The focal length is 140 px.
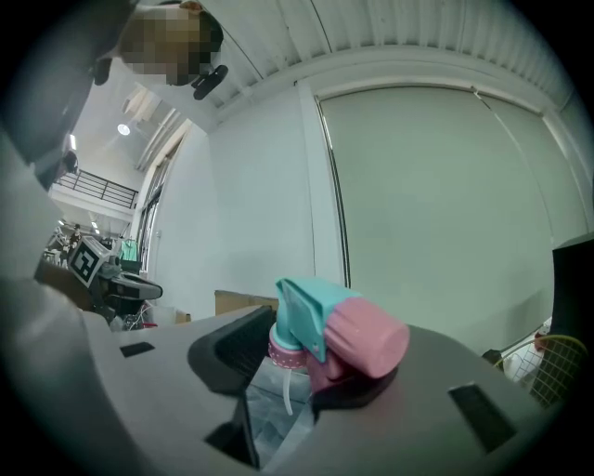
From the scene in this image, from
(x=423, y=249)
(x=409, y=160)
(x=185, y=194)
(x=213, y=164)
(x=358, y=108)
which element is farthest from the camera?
(x=185, y=194)

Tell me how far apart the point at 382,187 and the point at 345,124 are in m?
0.585

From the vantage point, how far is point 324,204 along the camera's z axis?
58.1 cm

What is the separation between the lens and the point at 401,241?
585mm

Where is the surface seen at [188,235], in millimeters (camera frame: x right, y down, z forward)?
(-905, 16, 1035)

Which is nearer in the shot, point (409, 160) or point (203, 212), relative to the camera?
point (409, 160)

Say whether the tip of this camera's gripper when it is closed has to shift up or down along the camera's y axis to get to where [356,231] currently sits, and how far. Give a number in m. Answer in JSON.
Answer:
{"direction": "up", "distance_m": 0.062}

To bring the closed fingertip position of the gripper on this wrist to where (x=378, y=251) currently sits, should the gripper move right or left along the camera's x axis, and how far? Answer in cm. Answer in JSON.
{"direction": "right", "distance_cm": 41.3}

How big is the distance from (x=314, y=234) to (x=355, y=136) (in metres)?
0.771

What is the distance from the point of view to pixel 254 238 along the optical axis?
0.726m

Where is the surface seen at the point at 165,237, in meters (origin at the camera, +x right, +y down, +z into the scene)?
(-1.507, 0.044, 1.298)

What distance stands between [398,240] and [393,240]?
0.076 feet

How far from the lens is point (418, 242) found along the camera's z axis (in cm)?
54.9

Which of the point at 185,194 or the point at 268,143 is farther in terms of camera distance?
the point at 185,194

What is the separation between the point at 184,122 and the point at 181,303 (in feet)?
15.232

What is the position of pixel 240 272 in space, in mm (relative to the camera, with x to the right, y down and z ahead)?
(-292, 211, 718)

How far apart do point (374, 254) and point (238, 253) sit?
718 mm

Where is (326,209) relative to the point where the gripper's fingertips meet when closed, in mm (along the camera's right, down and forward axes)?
(138, -154, 466)

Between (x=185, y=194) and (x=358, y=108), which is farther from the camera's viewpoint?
(x=185, y=194)

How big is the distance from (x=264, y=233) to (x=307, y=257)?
0.264m

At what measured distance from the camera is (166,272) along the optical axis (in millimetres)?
1148

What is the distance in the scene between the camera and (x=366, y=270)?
629 millimetres

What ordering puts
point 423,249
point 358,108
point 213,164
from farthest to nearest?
point 213,164
point 358,108
point 423,249

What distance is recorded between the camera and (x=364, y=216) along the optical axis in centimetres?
68.4

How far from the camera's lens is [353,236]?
0.688 m

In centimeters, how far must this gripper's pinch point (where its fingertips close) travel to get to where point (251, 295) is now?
63.6

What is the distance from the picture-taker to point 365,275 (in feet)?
2.051
